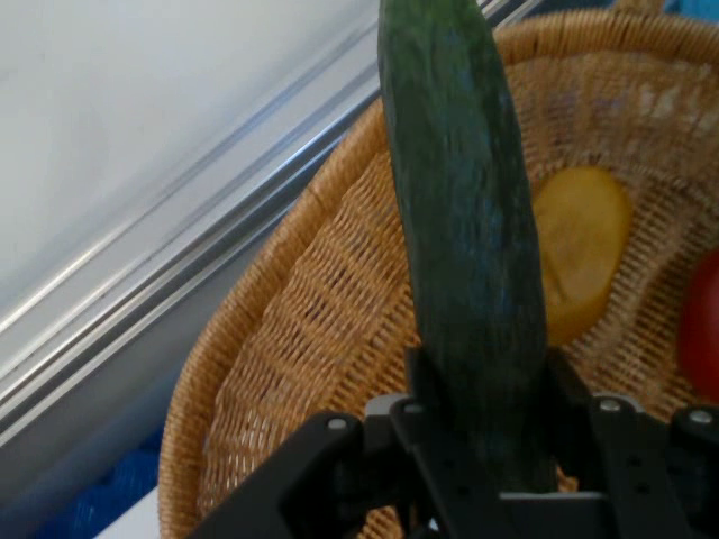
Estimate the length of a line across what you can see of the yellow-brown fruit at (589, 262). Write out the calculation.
Real size ≈ 7.5 cm
Edge pixels: (578, 167), (596, 322)
Apparent size = √((596 - 578)² + (322 - 167)²) = 156 px
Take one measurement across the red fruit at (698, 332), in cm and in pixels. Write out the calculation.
Real size ≈ 5.4 cm
Edge pixels: (698, 267), (698, 392)
Apparent size = 392 - 267 = 125 px
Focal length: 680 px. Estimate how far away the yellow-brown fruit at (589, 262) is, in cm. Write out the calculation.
Depth = focal length · real size / apparent size = 680 · 7.5 / 156 = 32.7 cm
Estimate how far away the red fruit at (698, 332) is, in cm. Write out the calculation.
Depth = focal length · real size / apparent size = 680 · 5.4 / 125 = 29.4 cm
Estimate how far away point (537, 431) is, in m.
0.163
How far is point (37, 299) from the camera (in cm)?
49.0
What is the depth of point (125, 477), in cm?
55.6
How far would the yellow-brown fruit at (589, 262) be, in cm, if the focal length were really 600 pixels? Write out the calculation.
Depth = focal length · real size / apparent size = 600 · 7.5 / 156 = 28.8 cm
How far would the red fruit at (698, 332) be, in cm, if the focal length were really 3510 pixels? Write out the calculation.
Depth = focal length · real size / apparent size = 3510 · 5.4 / 125 = 151.6 cm
